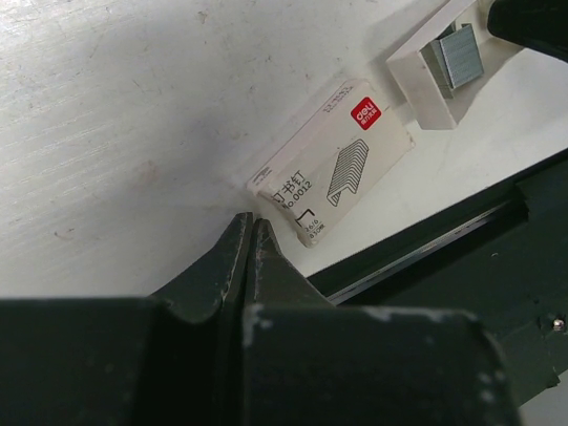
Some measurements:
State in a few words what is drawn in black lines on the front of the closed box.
A strip of staples
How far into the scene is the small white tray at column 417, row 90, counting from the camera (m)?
The small white tray at column 417, row 90 sits 0.14 meters from the camera.
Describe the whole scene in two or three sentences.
A small pale box of staples with a red deli logo lies on a scuffed, light-coloured surface. Near the top right is an open white box or tray holding metal staples, partly hidden by a black object. Dark gripper parts fill the bottom of the view, and a black object with a long groove lies at the lower right.
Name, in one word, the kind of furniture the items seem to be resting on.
Table
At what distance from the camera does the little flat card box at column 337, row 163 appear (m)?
The photo places the little flat card box at column 337, row 163 at a depth of 0.14 meters.
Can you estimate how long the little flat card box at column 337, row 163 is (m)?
In real life, the little flat card box at column 337, row 163 is about 0.05 meters long.
